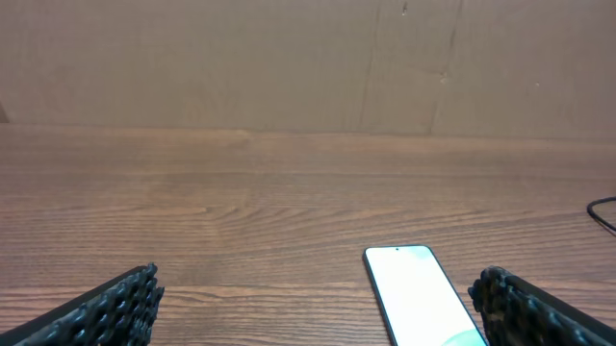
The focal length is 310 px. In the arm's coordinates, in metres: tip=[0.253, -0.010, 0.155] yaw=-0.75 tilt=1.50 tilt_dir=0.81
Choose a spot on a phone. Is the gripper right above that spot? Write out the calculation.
Phone: at (426, 317)
Where the gripper would land: below the picture
Offset right in the picture ≈ 0.115 m
Offset up in the picture ≈ 0.104 m
Picture right, in the arm's axes = (cos(yaw), sin(yaw)) = (cos(-0.75), sin(-0.75)) = (0.732, -0.682)
Picture up, in the arm's axes = (-sin(yaw), cos(yaw)) = (0.682, 0.732)
Move = offset right × picture right + offset up × picture up = 0.115 × (0.732, -0.682) + 0.104 × (0.682, 0.732) = (0.155, -0.002) m
Goal = tip + move = (0.253, -0.010) + (0.155, -0.002) = (0.408, -0.012) m
Length of the move = √(0.155² + (-0.002)²) = 0.155 m
Lined up (within 0.02 m)? 0.155 ≥ 0.02, so no
